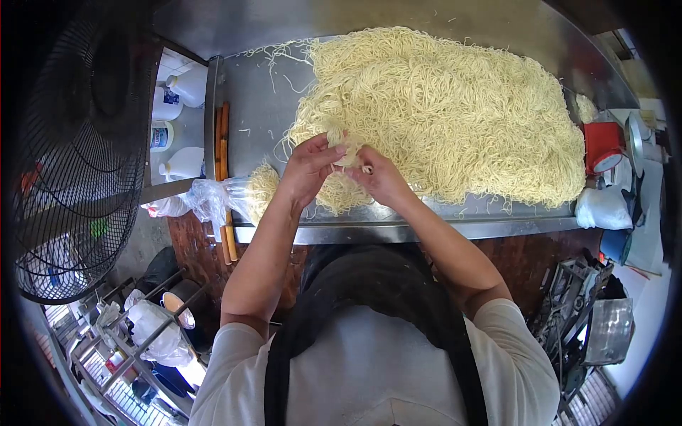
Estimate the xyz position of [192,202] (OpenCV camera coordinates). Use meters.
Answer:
(-0.374, -0.026, 0.435)

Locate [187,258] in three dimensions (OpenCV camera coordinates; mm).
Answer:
(-1483, 422, 1615)

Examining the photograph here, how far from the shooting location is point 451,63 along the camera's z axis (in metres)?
0.422

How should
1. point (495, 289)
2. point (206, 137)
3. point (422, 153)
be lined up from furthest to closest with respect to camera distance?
point (206, 137)
point (422, 153)
point (495, 289)

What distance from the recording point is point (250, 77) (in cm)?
51.4

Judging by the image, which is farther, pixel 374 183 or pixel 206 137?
pixel 206 137

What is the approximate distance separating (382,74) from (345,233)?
410mm

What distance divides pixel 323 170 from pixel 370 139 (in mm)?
167

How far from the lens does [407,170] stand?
54.5 centimetres

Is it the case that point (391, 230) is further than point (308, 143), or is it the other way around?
point (391, 230)

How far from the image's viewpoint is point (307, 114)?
0.490 m

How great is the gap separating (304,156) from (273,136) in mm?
310

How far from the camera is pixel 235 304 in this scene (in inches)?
11.64

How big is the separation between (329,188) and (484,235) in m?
0.492

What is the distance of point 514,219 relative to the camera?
22.56 inches

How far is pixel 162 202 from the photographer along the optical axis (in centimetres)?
112.5

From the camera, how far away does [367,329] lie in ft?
0.709

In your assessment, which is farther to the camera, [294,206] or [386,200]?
[386,200]

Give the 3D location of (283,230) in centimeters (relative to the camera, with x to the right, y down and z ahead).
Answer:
(-9.9, 2.7, 33.8)

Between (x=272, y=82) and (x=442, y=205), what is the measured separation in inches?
23.72

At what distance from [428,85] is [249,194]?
511mm

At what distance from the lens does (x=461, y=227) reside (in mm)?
604

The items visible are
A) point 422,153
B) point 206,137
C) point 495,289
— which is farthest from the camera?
point 206,137
